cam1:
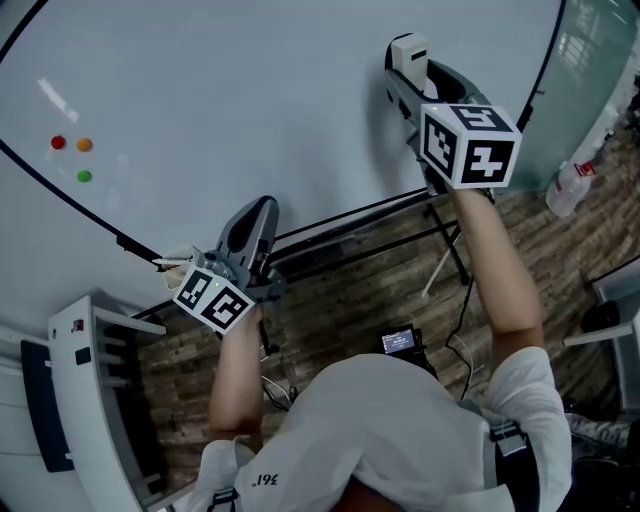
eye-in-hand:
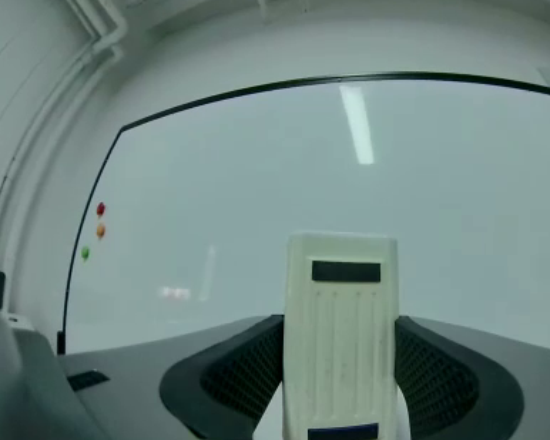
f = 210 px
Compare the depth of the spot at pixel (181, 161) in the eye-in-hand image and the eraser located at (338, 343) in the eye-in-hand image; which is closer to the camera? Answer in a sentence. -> Of the spot at pixel (181, 161) in the eye-in-hand image and the eraser located at (338, 343) in the eye-in-hand image, nearest the camera position is the eraser located at (338, 343) in the eye-in-hand image.
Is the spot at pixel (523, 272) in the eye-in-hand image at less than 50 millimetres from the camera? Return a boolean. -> False
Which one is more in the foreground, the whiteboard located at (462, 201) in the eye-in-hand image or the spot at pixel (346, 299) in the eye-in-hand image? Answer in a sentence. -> Checking the whiteboard located at (462, 201) in the eye-in-hand image against the spot at pixel (346, 299) in the eye-in-hand image, the one with less depth is the spot at pixel (346, 299) in the eye-in-hand image.
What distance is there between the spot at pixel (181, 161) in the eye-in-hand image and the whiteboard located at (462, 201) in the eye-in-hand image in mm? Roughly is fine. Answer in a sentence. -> The spot at pixel (181, 161) in the eye-in-hand image and the whiteboard located at (462, 201) in the eye-in-hand image are 421 millimetres apart.
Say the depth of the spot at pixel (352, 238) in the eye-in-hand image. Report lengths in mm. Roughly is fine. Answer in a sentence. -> The z-distance from the camera to the spot at pixel (352, 238) in the eye-in-hand image is 100 millimetres.
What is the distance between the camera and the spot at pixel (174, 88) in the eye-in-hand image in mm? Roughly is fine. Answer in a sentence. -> The camera is separated from the spot at pixel (174, 88) in the eye-in-hand image by 1185 millimetres.
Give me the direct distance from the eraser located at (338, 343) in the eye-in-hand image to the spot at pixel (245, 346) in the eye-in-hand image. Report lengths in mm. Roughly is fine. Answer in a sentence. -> Taking depth into account, the eraser located at (338, 343) in the eye-in-hand image and the spot at pixel (245, 346) in the eye-in-hand image are 44 millimetres apart.
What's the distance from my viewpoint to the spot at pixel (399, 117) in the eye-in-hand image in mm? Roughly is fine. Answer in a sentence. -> The camera depth at the spot at pixel (399, 117) in the eye-in-hand image is 225 millimetres.
